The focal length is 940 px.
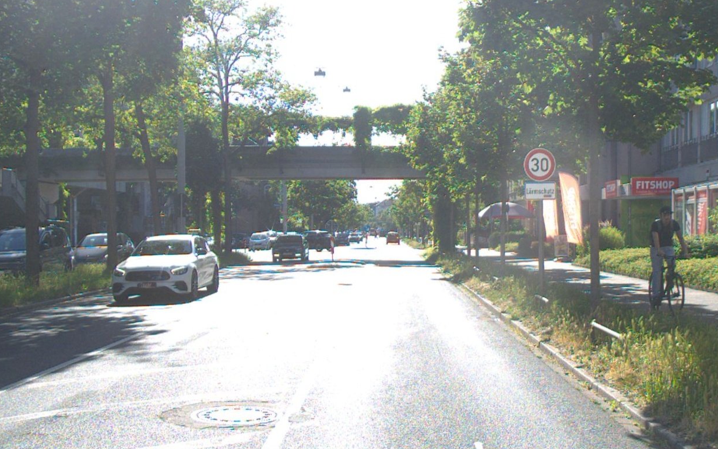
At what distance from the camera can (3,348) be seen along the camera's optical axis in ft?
44.8

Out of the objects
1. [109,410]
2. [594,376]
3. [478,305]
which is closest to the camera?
[109,410]

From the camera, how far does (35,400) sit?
8820 mm

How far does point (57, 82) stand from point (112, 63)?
201cm

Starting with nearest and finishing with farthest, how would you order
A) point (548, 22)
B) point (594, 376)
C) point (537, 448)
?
point (537, 448)
point (594, 376)
point (548, 22)

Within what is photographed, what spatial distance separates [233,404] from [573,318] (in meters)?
7.64

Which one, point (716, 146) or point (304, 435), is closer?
point (304, 435)

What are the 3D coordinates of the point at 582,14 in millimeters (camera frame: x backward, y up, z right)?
(-12338, 2638, 2953)

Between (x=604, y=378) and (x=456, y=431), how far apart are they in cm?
322

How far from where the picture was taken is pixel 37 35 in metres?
22.4

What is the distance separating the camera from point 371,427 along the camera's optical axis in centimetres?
777

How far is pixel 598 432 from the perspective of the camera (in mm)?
7618

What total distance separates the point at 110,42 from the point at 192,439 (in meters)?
18.0

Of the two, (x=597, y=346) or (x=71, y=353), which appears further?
(x=71, y=353)

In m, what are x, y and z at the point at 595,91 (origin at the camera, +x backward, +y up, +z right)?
(-13.47, 1.83, 3.42)

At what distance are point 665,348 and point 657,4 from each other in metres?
4.29

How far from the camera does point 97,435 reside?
7.22 meters

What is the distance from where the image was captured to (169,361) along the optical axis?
37.7 feet

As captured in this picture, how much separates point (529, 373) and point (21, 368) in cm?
601

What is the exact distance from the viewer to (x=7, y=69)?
22984 millimetres

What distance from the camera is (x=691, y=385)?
28.0 ft

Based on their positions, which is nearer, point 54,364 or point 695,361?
point 695,361

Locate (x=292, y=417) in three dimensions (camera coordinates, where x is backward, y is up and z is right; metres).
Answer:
(-8.10, -1.58, -0.57)
